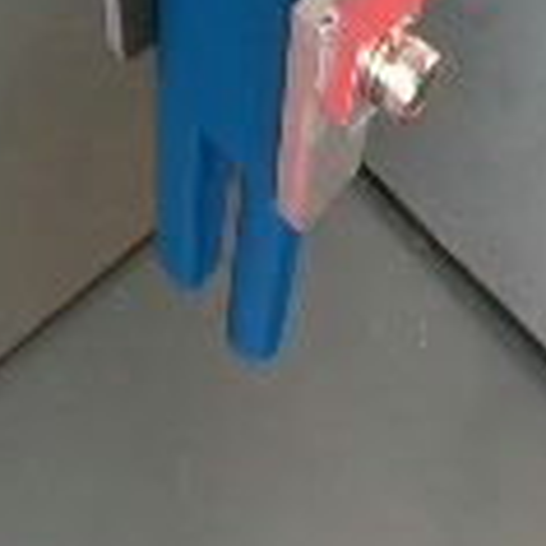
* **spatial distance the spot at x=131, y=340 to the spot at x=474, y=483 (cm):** 18
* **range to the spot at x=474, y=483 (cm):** 37
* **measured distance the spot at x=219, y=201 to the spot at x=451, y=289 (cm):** 26
